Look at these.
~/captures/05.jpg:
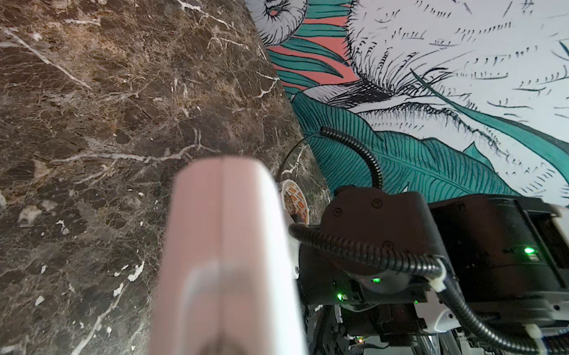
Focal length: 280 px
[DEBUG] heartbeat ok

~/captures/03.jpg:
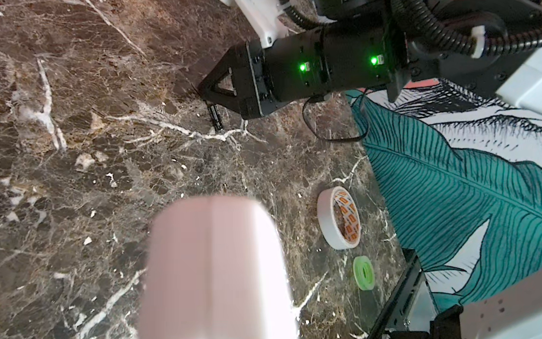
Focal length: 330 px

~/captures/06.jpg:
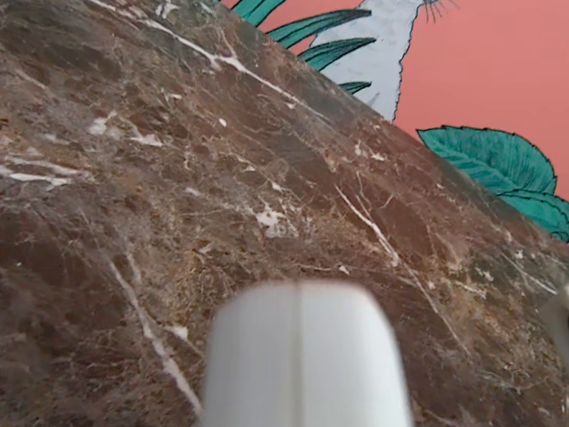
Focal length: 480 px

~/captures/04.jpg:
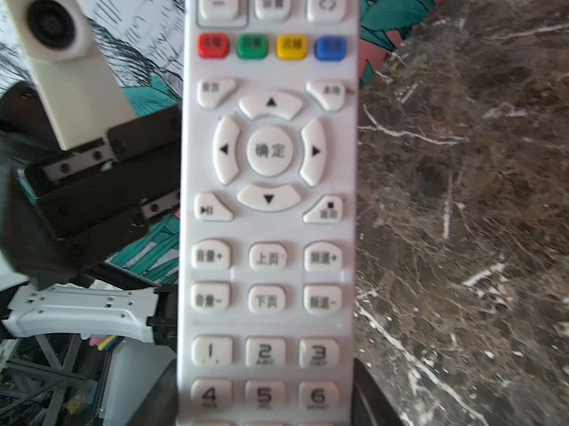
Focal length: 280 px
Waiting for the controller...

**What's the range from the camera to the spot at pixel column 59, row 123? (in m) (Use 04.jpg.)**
The distance from the camera to the spot at pixel column 59, row 123 comes out to 0.157 meters.

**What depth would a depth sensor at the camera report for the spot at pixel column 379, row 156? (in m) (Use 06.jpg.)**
The spot at pixel column 379, row 156 appears at a camera distance of 0.492 meters.

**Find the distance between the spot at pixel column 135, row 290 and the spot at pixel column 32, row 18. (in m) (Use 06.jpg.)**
A straight line from the spot at pixel column 135, row 290 to the spot at pixel column 32, row 18 would be 0.185 meters long.

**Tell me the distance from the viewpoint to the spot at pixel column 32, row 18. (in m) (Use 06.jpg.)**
The distance from the camera to the spot at pixel column 32, row 18 comes out to 0.319 meters.

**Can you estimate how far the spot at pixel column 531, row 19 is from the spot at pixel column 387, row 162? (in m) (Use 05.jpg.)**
The real-world distance between the spot at pixel column 387, row 162 and the spot at pixel column 531, row 19 is approximately 0.364 meters.

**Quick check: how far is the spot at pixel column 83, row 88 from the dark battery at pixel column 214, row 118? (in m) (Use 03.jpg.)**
The vector from the spot at pixel column 83, row 88 to the dark battery at pixel column 214, row 118 has a length of 0.148 meters.

